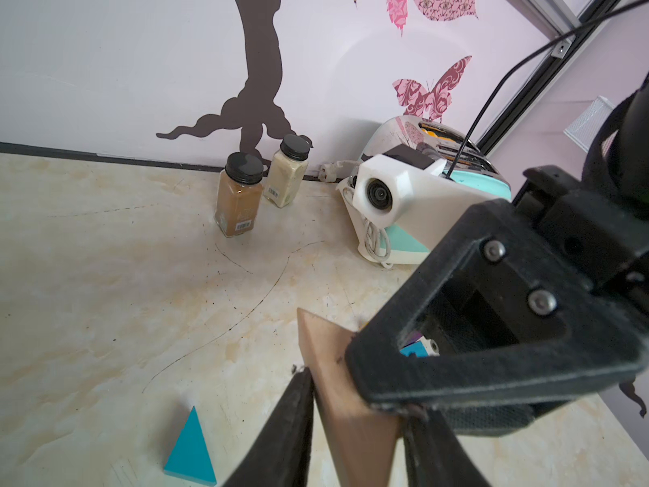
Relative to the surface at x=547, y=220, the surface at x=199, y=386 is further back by nineteen centimetres.
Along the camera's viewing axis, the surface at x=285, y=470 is six centimetres out.
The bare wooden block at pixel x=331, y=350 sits eight centimetres from the camera.
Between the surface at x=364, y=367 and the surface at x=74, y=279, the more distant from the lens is the surface at x=74, y=279.
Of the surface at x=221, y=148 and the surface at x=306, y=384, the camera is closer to the surface at x=306, y=384.
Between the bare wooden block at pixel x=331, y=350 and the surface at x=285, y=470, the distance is three centimetres.
